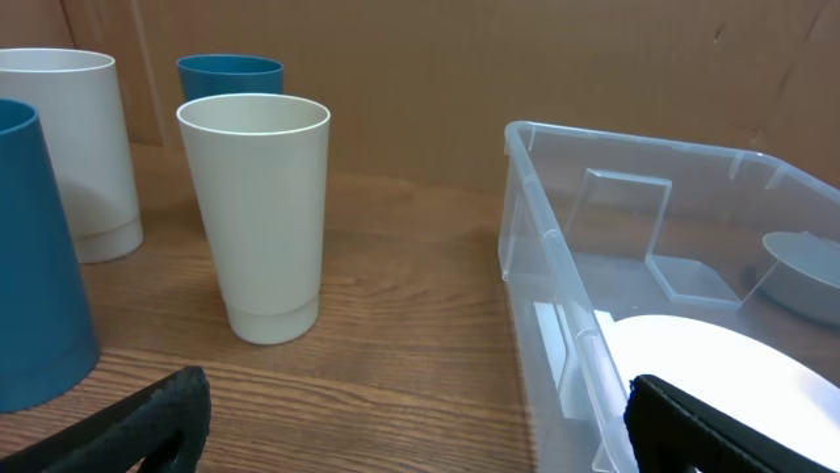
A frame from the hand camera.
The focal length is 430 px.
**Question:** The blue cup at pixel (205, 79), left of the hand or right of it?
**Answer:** left

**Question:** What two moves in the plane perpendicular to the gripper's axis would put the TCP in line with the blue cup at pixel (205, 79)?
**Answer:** 177 mm left, 36 mm up

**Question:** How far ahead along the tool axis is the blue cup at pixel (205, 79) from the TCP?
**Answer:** approx. 296 mm

